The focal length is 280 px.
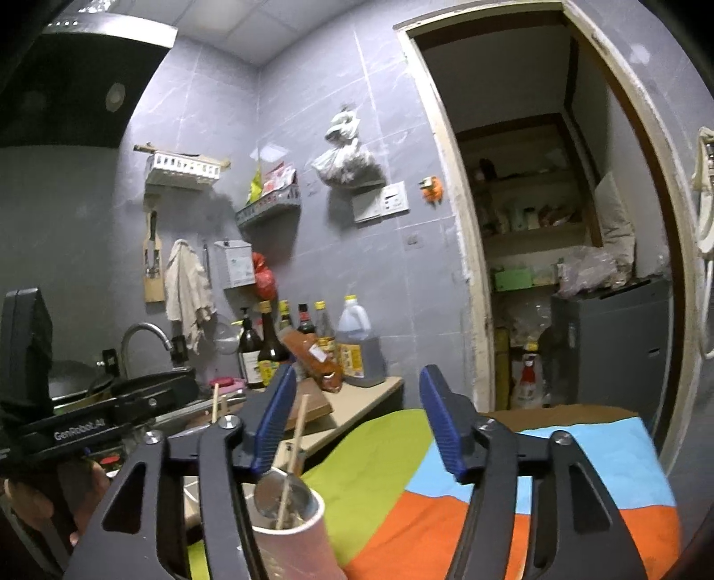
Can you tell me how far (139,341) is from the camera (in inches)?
24.43

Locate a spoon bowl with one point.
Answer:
(276, 491)

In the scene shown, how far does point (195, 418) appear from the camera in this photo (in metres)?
0.599

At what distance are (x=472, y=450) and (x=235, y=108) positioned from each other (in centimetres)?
138.9

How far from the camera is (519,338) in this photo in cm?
162.1

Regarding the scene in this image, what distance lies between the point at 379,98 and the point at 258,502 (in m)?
0.998

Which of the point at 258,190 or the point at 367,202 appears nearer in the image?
the point at 367,202

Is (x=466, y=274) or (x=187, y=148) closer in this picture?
(x=466, y=274)

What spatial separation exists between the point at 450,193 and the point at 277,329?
76.1 centimetres

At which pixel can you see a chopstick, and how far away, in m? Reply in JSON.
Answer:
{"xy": [292, 464], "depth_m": 0.165}

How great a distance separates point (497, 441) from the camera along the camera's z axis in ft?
0.209

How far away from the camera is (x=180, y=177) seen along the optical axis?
68.2 centimetres

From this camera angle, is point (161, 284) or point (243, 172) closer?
point (161, 284)

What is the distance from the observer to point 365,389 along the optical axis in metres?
0.702

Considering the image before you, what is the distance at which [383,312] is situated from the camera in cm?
78.2

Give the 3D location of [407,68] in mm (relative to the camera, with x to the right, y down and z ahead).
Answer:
(176, -756, 658)

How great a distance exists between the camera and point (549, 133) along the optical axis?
4.416 feet

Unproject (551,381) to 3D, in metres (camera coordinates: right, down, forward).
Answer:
(1.131, 0.476, 1.221)

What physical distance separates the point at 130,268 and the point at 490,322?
1.038 metres
